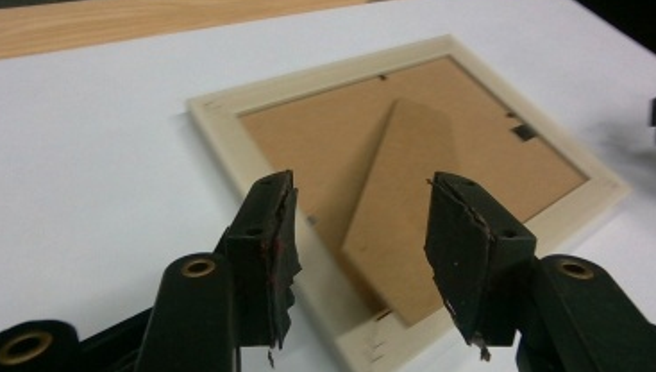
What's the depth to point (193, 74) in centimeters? 29.6 cm
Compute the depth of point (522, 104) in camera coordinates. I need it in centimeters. 31.8 cm
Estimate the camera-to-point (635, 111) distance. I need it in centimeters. 38.1 cm
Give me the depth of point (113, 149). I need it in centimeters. 24.2 cm
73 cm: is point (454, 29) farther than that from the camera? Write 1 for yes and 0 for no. 0
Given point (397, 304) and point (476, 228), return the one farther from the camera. point (397, 304)
